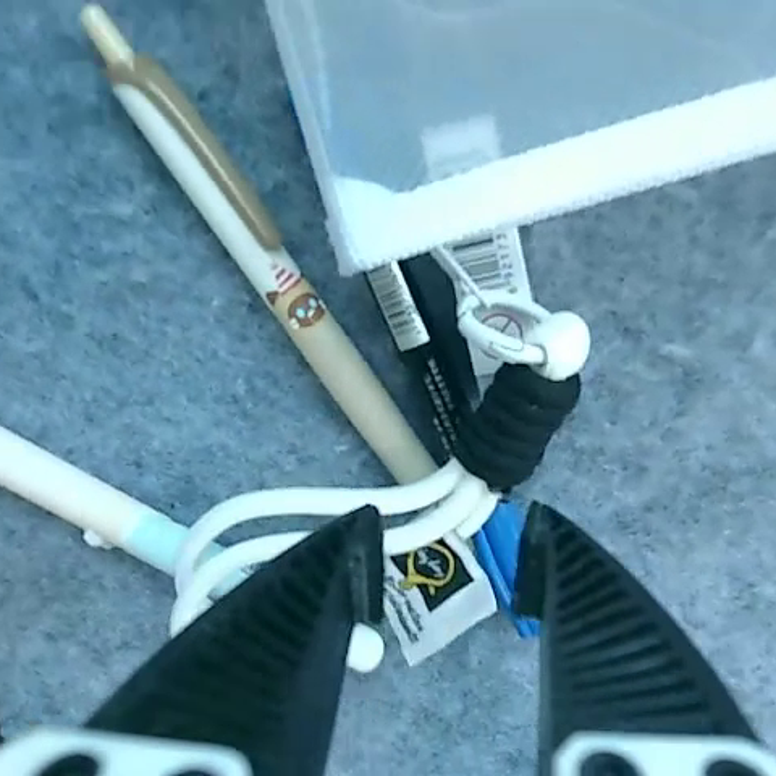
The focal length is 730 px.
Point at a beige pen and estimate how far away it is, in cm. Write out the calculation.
Position in the image: (164, 113)
Edge pixels: (234, 257), (276, 227)
Span in the image = √((276 − 234)² + (257 − 227)²) = 52 px
Physical span ≈ 1.2 cm
Distance = focal length × physical span ÷ span in the image = 730 × 1.2 ÷ 52 = 16.8 cm
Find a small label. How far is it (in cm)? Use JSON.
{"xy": [440, 597], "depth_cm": 17.9}
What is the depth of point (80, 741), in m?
0.07
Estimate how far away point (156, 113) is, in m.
0.15
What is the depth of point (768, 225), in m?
0.16
